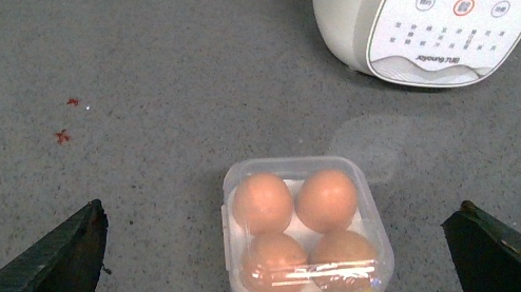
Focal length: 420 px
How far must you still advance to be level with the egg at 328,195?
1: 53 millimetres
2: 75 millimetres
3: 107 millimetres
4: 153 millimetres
4: 153 millimetres
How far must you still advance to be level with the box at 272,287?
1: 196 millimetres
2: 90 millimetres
2: 90 millimetres
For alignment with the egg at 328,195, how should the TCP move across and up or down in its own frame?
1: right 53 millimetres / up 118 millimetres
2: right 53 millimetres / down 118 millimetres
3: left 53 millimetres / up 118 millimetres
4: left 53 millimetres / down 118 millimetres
2: right 53 millimetres / down 118 millimetres
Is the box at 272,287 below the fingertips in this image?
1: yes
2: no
1: yes
